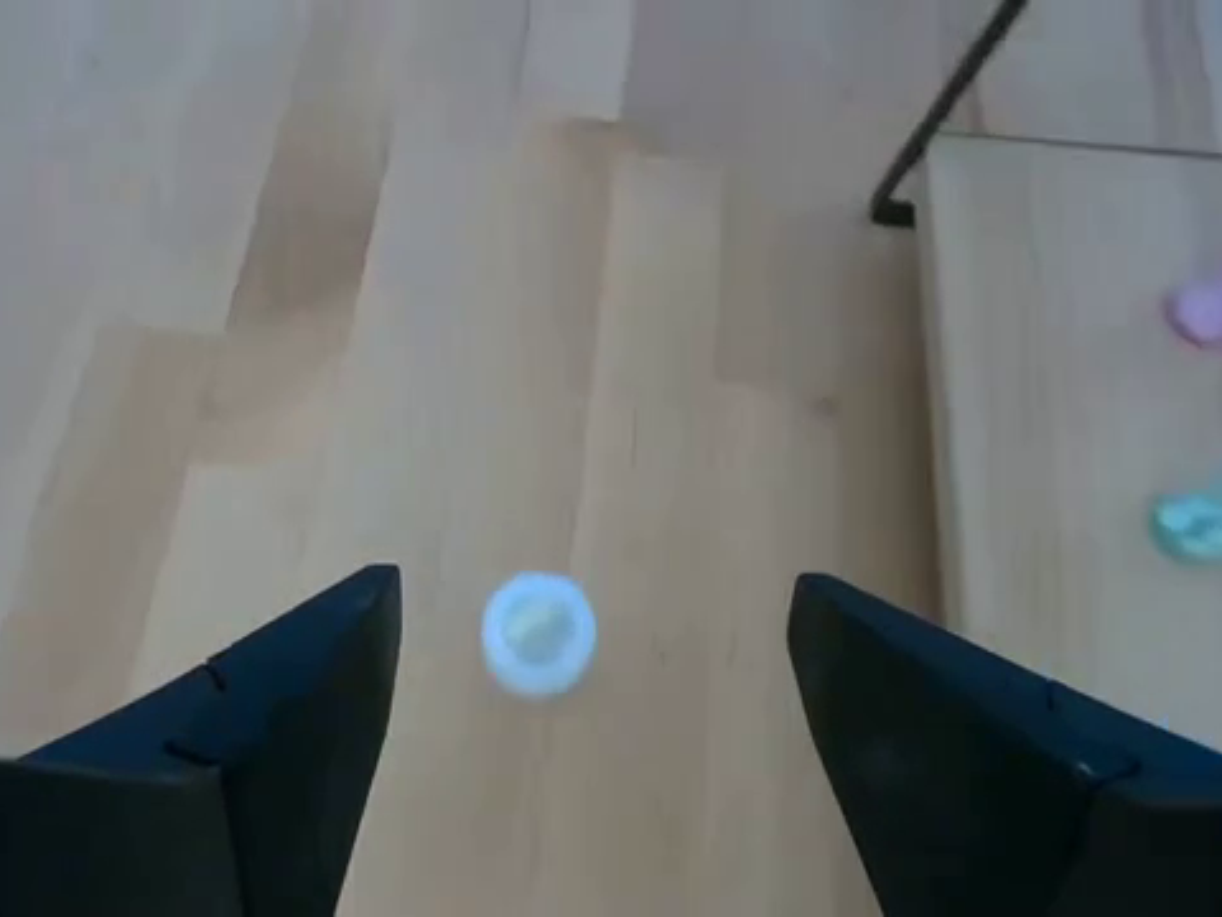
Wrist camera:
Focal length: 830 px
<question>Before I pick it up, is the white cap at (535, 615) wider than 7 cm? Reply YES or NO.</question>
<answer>NO</answer>
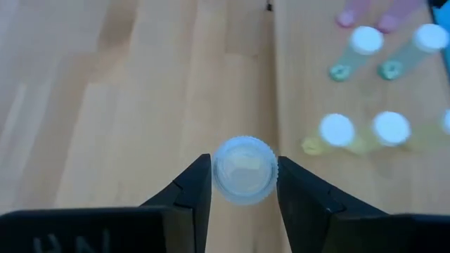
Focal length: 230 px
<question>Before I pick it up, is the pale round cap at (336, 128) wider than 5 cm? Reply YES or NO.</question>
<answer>NO</answer>
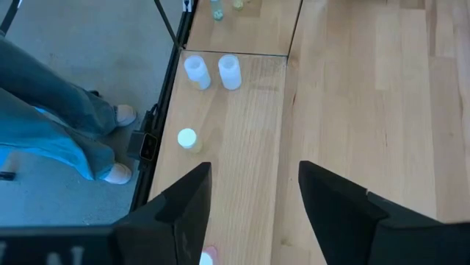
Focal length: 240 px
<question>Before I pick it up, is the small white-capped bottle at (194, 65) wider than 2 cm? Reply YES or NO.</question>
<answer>YES</answer>
